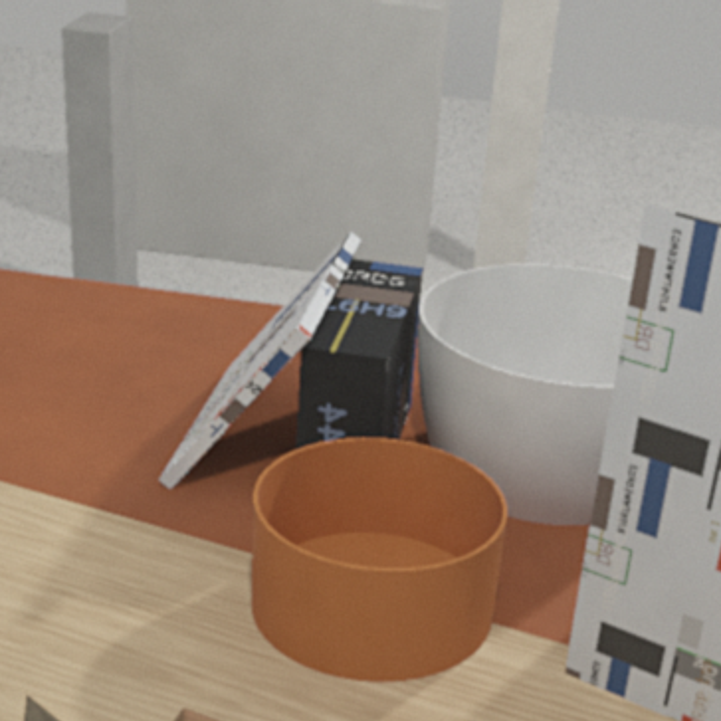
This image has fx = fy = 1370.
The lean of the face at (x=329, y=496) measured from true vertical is 0°.
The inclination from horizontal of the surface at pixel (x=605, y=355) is 79°.
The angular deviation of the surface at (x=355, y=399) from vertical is 0°.
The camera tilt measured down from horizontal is 25°.
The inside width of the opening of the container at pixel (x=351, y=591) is 8.4 cm.
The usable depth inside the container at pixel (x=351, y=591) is 4.0 cm.
